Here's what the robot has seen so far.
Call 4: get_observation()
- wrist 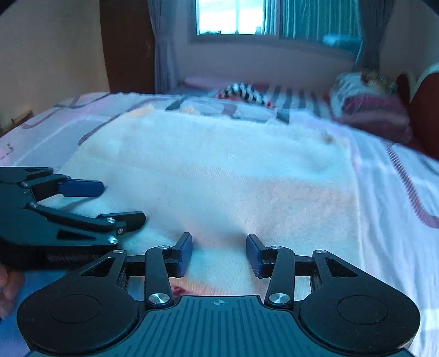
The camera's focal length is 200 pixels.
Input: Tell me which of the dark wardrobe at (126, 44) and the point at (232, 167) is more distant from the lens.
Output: the dark wardrobe at (126, 44)
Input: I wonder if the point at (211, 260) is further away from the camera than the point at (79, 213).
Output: no
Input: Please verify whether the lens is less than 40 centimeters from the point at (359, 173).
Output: yes
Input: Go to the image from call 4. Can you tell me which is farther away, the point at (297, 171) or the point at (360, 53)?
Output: the point at (360, 53)
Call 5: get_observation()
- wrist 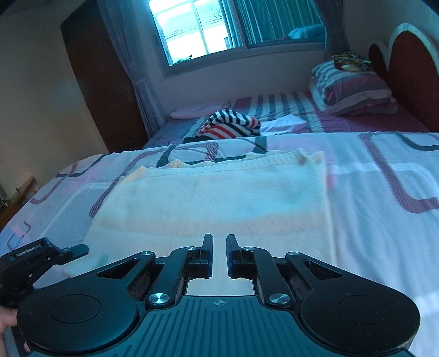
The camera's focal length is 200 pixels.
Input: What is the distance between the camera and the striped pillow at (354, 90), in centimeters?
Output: 90.1 centimeters
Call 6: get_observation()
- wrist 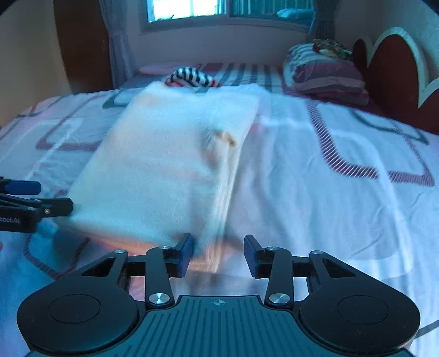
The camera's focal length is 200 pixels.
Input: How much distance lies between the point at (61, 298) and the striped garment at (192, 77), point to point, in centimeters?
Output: 94.9 centimeters
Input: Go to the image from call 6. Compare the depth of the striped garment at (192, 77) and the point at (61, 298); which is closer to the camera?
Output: the point at (61, 298)
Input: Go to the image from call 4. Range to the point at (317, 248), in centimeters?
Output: 14.8 centimeters
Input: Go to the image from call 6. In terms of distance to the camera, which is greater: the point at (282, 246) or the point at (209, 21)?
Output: the point at (209, 21)
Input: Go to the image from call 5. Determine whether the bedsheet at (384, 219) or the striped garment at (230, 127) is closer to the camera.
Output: the bedsheet
